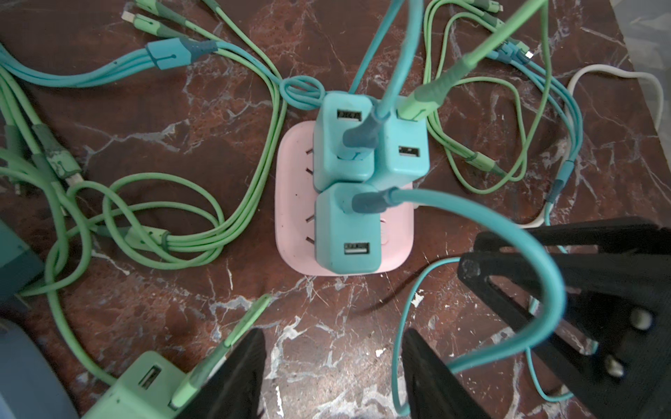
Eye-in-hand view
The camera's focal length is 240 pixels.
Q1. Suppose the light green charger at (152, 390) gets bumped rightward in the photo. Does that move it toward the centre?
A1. Yes

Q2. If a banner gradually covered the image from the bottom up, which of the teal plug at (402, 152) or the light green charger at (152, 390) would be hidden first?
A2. The light green charger

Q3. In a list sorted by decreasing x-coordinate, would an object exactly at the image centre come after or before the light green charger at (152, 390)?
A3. Before

